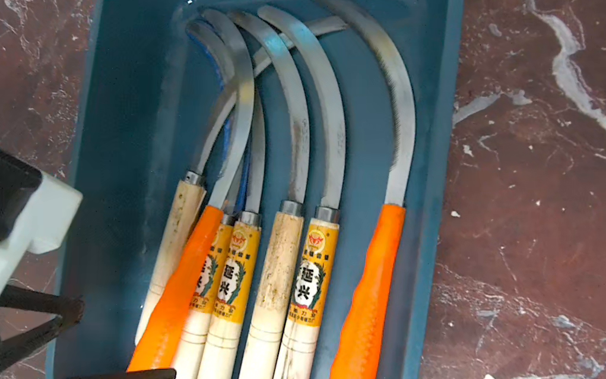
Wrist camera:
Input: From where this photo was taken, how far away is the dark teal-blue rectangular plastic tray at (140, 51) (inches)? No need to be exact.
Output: The depth is 13 in.
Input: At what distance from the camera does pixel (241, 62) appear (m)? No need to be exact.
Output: 0.32 m or so.
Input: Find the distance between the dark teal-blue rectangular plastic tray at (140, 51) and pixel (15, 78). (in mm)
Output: 200 mm or so.
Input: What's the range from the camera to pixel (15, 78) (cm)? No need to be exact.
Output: Pixel (15, 78) sits about 43 cm away.
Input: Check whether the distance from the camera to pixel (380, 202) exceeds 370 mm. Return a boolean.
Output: false
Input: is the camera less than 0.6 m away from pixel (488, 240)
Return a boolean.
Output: true
